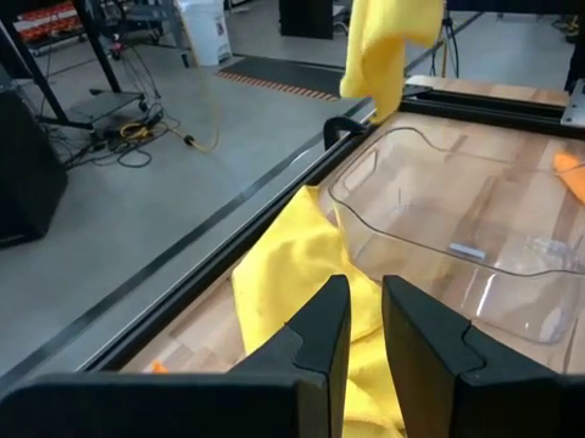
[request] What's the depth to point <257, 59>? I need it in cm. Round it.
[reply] 400 cm
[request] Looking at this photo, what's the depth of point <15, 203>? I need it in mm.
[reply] 2011 mm
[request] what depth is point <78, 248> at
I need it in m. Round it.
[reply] 2.05 m
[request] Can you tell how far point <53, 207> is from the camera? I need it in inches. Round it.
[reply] 92 in
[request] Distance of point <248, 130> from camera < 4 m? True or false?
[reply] true
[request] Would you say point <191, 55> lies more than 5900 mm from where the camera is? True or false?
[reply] false
